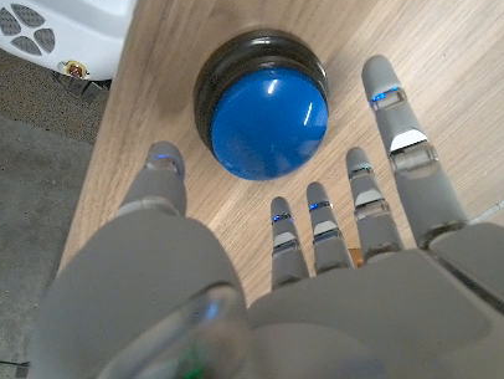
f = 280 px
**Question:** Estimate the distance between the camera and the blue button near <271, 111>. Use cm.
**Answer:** around 14.9 cm

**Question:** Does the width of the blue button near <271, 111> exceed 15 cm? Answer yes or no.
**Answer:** no

